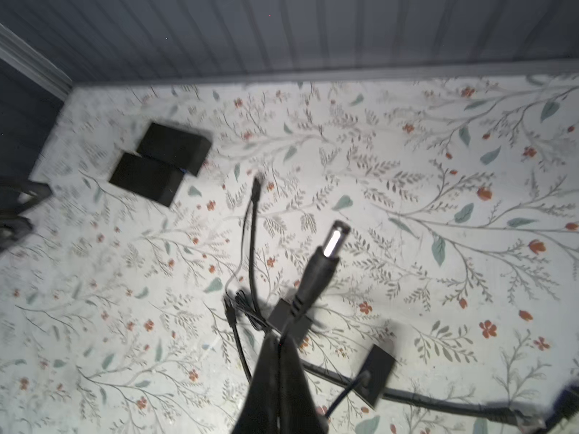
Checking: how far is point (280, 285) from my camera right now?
35 centimetres.

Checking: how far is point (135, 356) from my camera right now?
37 centimetres.

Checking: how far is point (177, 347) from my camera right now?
36 centimetres.

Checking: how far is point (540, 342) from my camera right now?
27 centimetres.

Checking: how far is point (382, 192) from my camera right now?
35 centimetres.

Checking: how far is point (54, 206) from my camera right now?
50 centimetres.

